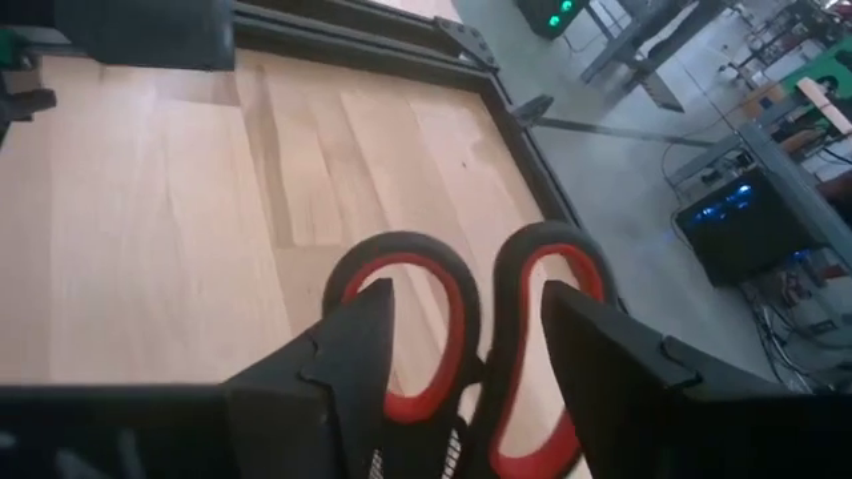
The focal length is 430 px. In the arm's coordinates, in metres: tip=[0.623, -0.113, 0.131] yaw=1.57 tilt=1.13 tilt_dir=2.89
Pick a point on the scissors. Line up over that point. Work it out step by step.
Scissors: pixel (433, 446)
Where the gripper would land: (466, 311)
Offset right in the picture ≈ 0.000 m
Offset up in the picture ≈ -0.027 m
Picture right, in the arm's axes = (cos(yaw), sin(yaw)) = (cos(1.57), sin(1.57)) = (0.001, 1.000)
Picture up, in the arm's axes = (-sin(yaw), cos(yaw)) = (-1.000, 0.001)
Move = offset right × picture right + offset up × picture up = 0.000 × (0.001, 1.000) + (-0.027) × (-1.000, 0.001) = (0.027, 0.000) m
New position = tip + move = (0.623, -0.113) + (0.027, 0.000) = (0.650, -0.113) m
Length of the move = √(0.027² + 0.000²) = 0.027 m
Lined up to begin with (within 0.02 m)? 0.027 ≥ 0.02, so no
